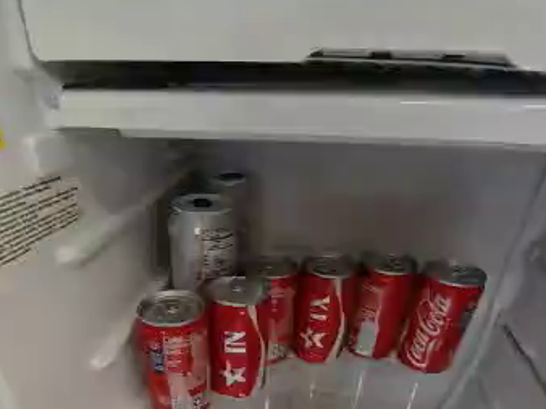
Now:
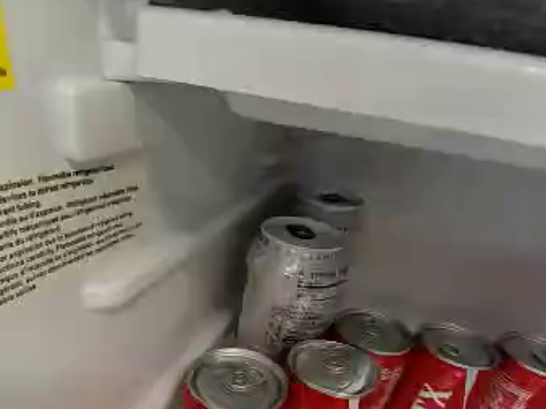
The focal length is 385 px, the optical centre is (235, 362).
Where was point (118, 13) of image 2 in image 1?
[48, 95]
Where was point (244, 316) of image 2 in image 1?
[175, 268]
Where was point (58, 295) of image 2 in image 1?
[44, 254]
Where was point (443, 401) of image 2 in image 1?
[326, 306]
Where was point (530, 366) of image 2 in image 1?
[380, 269]
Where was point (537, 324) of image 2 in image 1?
[405, 245]
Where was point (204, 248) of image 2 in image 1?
[135, 220]
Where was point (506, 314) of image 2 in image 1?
[382, 242]
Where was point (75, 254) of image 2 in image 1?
[48, 230]
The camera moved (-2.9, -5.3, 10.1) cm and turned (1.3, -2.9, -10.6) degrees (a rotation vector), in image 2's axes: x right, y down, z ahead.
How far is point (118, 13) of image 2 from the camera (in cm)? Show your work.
Same point in image 1: (48, 95)
Lens distortion: too large to triangulate
Depth ≈ 10.3 cm
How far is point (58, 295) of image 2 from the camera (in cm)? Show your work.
Same point in image 1: (44, 254)
Lens distortion: small
With the camera's turn undone = (44, 254) rotated by (-1.3, 2.9, 10.6) degrees = (90, 235)
Disparity in y = 235 − 295 = -60 px
Pixels from centre = 235 − 362 = -127 px
Depth = (focal length × move down − pixels from centre × move ahead) ÷ disparity = (385 × (-5.3) − (-127) × 10.1) ÷ (-60) = (-2040.5 − (-1282.7)) ÷ (-60) = -757.8 ÷ (-60) = 12.6 cm
